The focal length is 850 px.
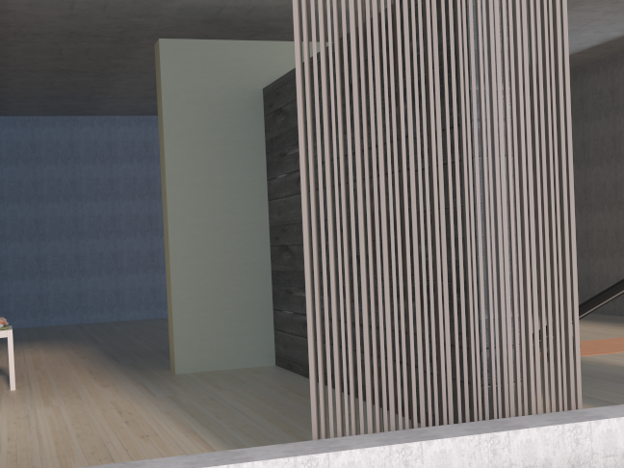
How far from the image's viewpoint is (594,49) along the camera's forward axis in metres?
8.98

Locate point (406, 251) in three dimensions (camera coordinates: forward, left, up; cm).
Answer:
(309, -34, -6)

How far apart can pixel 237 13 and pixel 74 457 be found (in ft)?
13.2

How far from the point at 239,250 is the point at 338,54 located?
143 inches

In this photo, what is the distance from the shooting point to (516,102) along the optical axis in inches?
130

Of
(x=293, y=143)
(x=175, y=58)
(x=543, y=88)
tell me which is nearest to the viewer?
(x=543, y=88)

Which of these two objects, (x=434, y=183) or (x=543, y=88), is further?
(x=543, y=88)

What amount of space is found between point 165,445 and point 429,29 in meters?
2.27

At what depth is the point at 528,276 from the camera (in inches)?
128

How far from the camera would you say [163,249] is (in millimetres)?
11593

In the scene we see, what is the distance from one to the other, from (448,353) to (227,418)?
186 cm

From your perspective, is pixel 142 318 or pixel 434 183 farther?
pixel 142 318

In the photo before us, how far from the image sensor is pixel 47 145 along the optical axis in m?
11.1

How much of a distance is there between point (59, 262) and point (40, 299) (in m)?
0.55

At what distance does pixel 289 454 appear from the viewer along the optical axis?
275 centimetres

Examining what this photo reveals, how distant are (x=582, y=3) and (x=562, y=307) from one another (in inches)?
179

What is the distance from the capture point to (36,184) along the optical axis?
434 inches

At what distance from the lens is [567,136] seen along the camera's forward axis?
334 centimetres

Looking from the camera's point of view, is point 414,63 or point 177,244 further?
point 177,244

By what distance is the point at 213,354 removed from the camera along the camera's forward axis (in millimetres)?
6442

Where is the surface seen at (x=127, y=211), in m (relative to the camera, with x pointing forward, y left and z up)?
(11.44, 2.50, 0.31)

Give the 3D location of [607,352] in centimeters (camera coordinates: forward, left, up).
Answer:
(660, -223, -90)

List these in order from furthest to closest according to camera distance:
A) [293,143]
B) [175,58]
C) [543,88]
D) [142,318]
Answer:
[142,318], [175,58], [293,143], [543,88]
